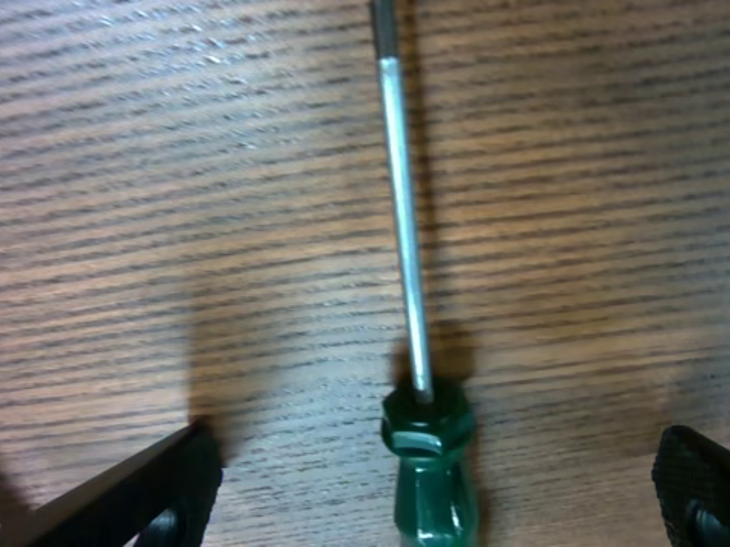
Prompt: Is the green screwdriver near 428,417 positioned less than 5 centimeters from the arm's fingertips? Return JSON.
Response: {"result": true}

